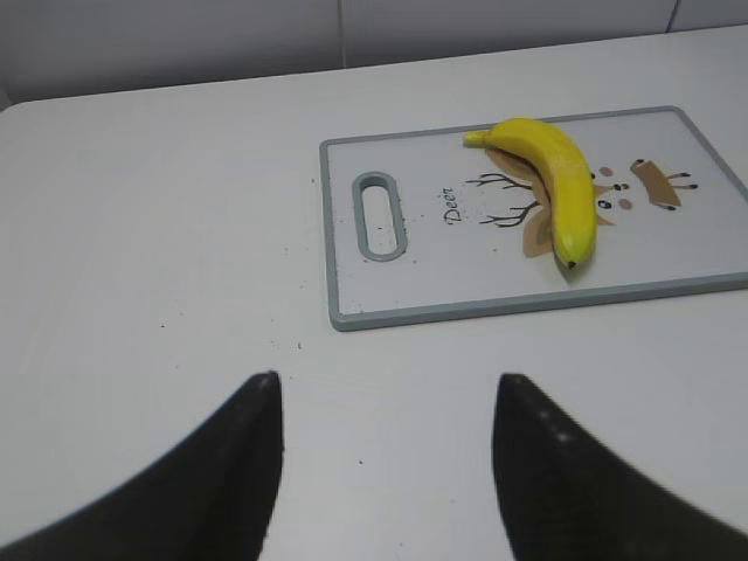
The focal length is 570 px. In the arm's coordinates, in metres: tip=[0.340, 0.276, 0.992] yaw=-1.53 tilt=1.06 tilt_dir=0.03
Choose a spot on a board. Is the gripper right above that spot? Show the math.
Board: at (468, 306)
Spot straight below the gripper: below the picture
Offset right in the picture ≈ 0.069 m
Offset up in the picture ≈ 0.197 m
Picture right, in the arm's axes = (cos(yaw), sin(yaw)) = (cos(-1.53), sin(-1.53)) = (0.041, -0.999)
Picture up, in the arm's axes = (-sin(yaw), cos(yaw)) = (0.999, 0.041)
Move = offset right * picture right + offset up * picture up = 0.069 * (0.041, -0.999) + 0.197 * (0.999, 0.041) = (0.200, -0.061) m
New position = tip + move = (0.340, 0.276) + (0.200, -0.061) = (0.540, 0.215) m
Length of the move = sqrt(0.200^2 + (-0.061)^2) = 0.209 m
Lined up (within 0.02 m)? 0.209 >= 0.02, so no
